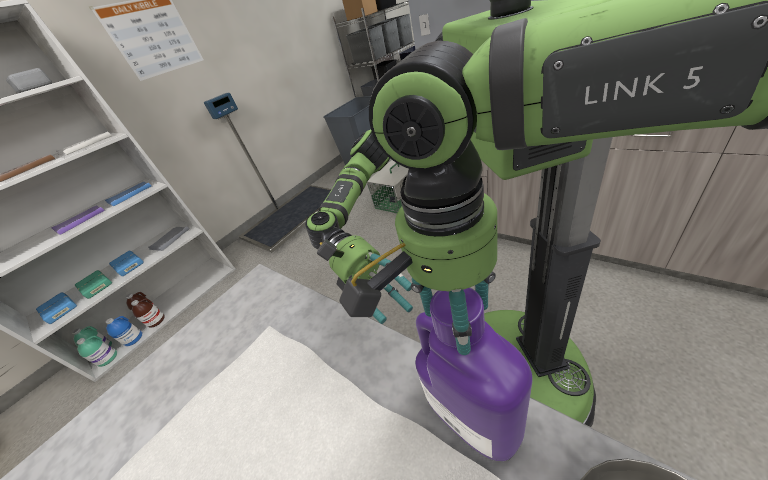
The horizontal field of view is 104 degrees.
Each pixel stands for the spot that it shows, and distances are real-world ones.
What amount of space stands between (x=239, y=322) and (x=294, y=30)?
3.132 metres

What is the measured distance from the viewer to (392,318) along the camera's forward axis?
1788 mm

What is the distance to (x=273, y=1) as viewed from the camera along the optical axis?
8.847 ft

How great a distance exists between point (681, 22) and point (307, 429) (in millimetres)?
658

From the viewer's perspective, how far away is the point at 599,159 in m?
0.613

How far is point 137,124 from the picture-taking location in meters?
2.152

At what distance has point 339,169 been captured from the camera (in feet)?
11.900

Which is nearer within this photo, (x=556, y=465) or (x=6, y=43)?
(x=556, y=465)

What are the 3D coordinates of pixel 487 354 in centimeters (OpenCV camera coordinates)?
(11.5, 12.7, 33.2)

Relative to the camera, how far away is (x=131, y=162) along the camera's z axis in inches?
84.83

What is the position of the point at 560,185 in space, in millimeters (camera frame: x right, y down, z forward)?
(397, -123, 674)

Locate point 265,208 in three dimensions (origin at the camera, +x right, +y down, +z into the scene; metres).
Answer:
(-1.225, -0.326, 3.092)

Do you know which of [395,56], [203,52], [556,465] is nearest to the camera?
[556,465]

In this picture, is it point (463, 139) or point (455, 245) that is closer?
point (463, 139)

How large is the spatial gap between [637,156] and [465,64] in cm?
154.1

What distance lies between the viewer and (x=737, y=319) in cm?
134.4

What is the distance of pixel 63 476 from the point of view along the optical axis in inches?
23.20

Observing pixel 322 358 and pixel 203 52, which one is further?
pixel 203 52

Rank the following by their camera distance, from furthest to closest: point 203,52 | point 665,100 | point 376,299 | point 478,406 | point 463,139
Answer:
point 203,52
point 478,406
point 376,299
point 463,139
point 665,100

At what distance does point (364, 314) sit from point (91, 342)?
2617mm

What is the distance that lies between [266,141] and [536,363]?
288.8 centimetres

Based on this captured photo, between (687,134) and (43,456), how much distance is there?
213.2 centimetres

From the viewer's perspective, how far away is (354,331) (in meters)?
0.688
